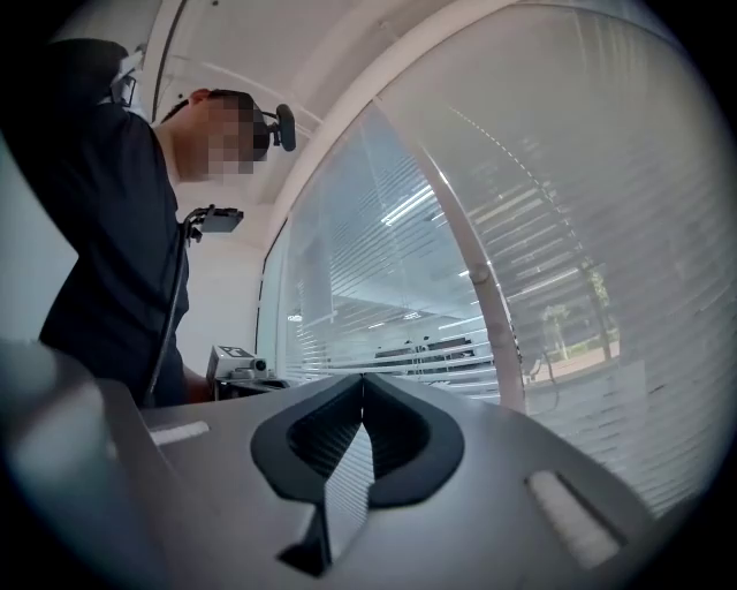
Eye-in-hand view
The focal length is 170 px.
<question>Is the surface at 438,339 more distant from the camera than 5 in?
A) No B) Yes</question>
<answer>B)</answer>
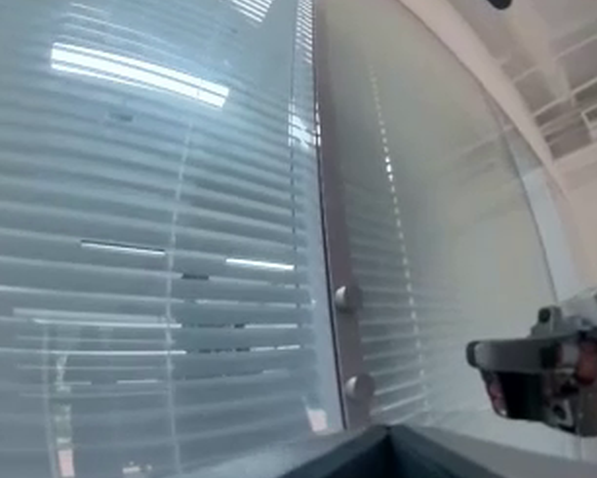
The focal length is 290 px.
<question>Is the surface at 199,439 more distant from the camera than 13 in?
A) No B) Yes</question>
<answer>A)</answer>
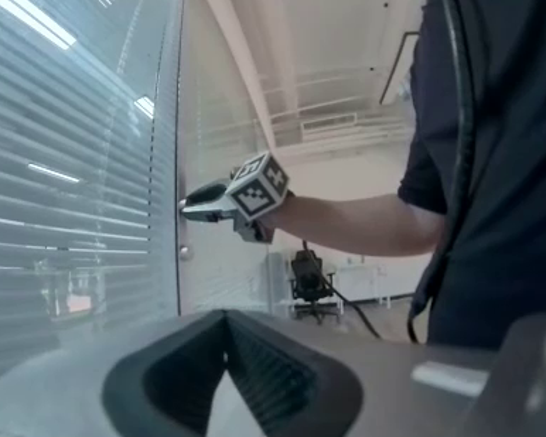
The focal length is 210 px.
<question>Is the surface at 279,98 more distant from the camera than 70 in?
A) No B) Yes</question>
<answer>B)</answer>
